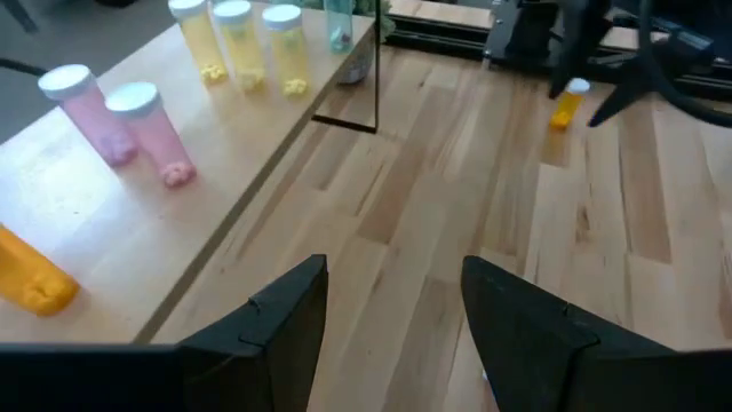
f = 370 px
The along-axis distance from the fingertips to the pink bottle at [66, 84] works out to 4.7 in.
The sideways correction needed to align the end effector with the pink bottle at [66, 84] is 7.1 in left.
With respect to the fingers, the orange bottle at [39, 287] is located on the left.
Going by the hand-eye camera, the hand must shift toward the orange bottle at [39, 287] down.
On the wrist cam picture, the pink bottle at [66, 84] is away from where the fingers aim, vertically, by 2.0 in up.
